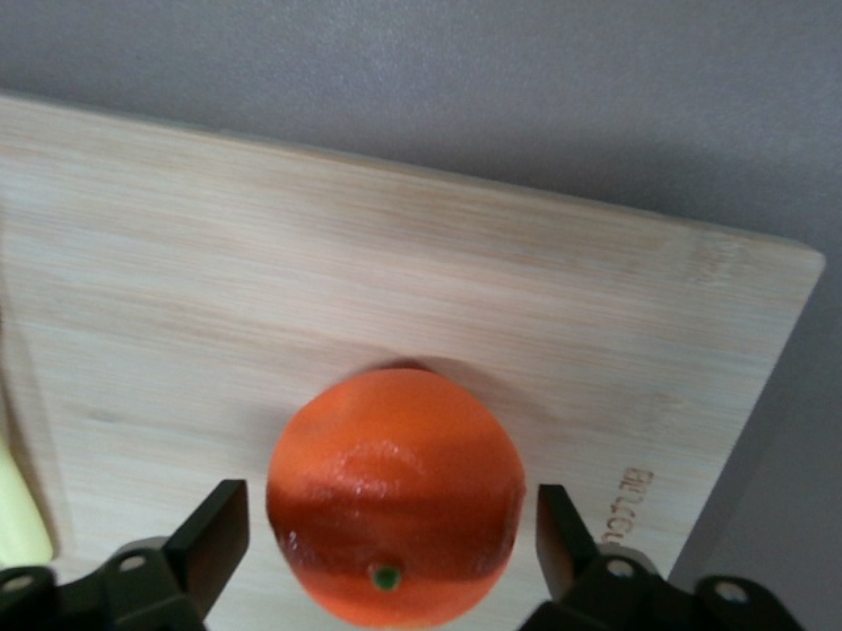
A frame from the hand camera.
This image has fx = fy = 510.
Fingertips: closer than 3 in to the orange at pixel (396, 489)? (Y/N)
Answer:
Y.
